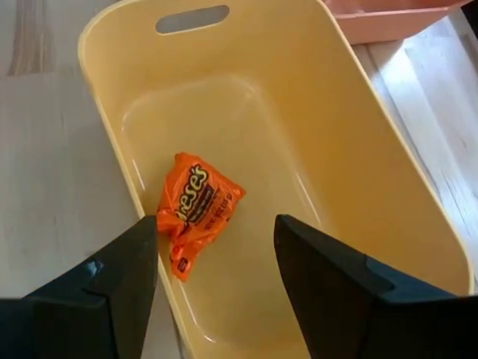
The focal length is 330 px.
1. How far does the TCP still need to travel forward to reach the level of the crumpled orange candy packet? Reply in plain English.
The gripper's remaining advance to be level with the crumpled orange candy packet is 0.084m.
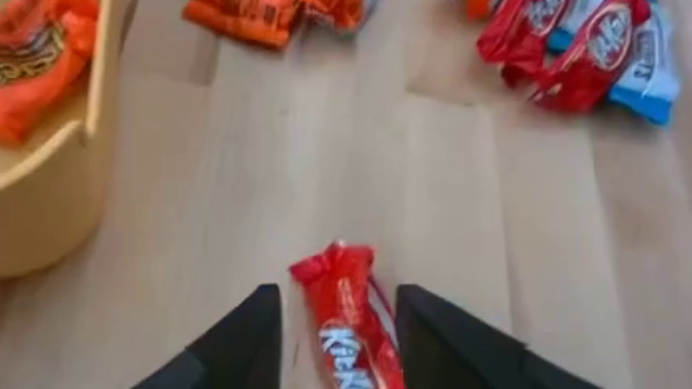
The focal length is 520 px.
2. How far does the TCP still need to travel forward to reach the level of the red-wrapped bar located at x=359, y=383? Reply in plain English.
The gripper's remaining advance to be level with the red-wrapped bar located at x=359, y=383 is 0.040m.
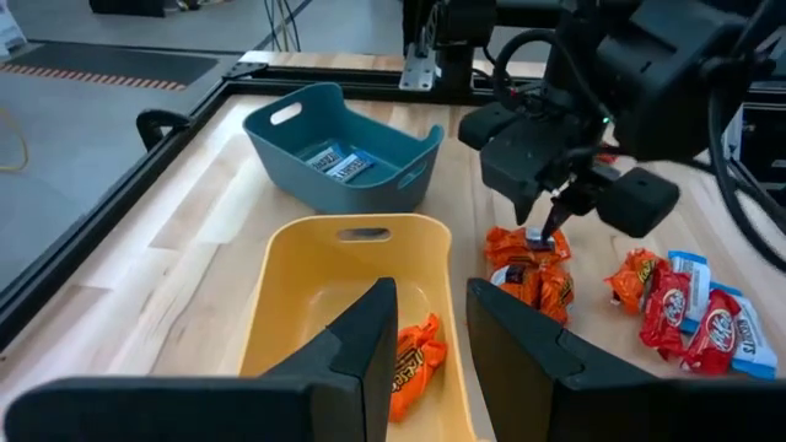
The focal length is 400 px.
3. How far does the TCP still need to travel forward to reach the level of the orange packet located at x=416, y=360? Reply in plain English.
The gripper's remaining advance to be level with the orange packet located at x=416, y=360 is 0.148m.
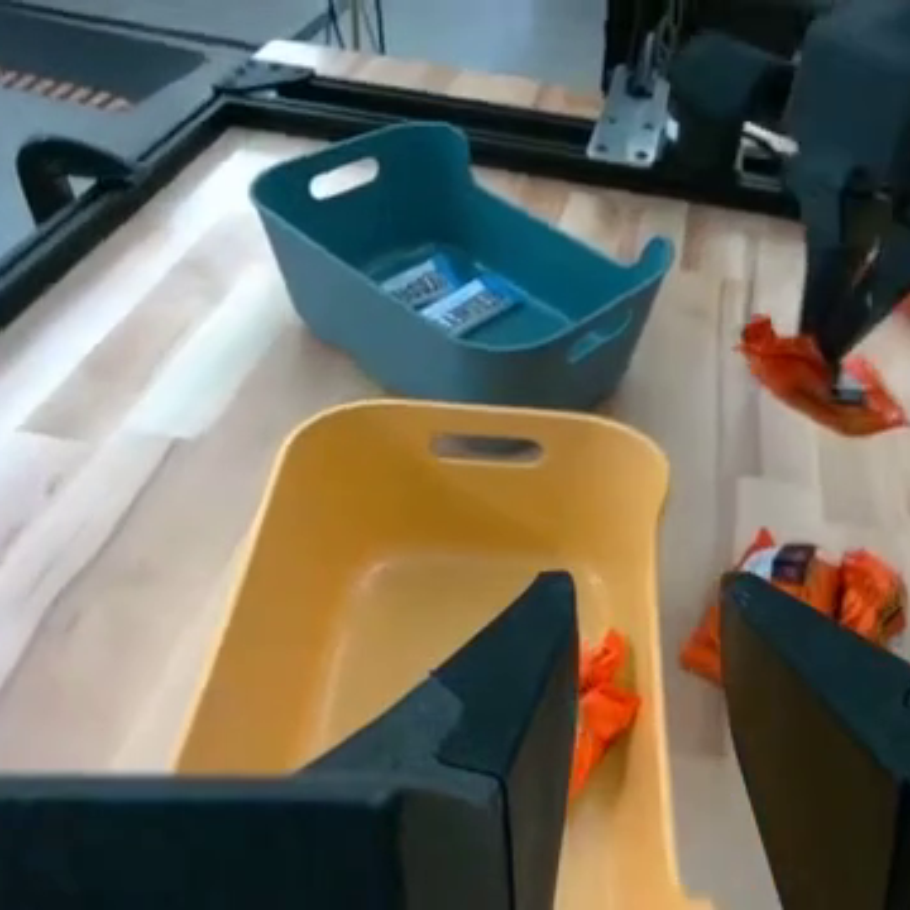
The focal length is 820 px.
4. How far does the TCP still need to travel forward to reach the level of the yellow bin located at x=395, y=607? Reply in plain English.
The gripper's remaining advance to be level with the yellow bin located at x=395, y=607 is 0.202m.
